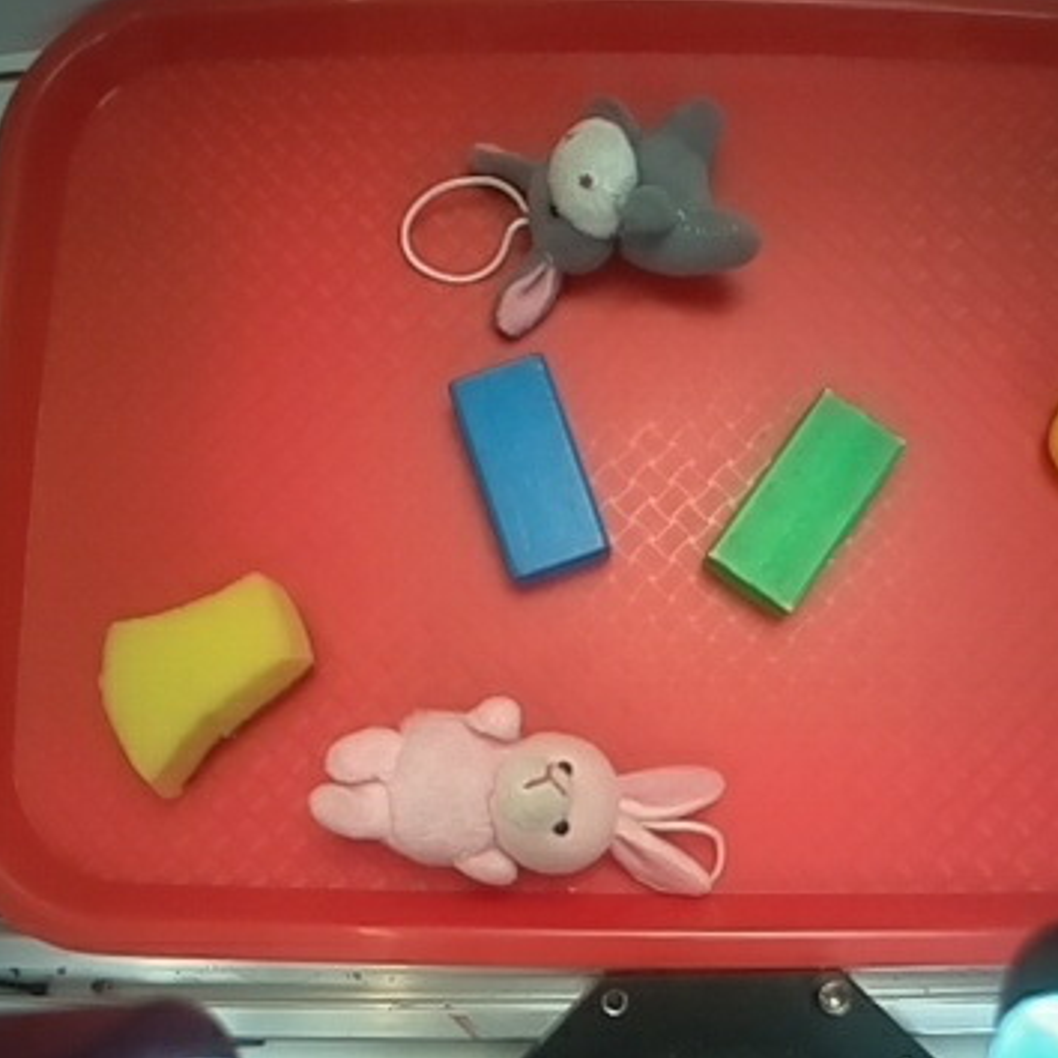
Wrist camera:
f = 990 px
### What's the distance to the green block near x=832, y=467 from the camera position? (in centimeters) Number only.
28.3

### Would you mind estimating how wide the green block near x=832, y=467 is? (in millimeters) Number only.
28

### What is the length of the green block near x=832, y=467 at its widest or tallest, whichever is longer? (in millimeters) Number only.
62

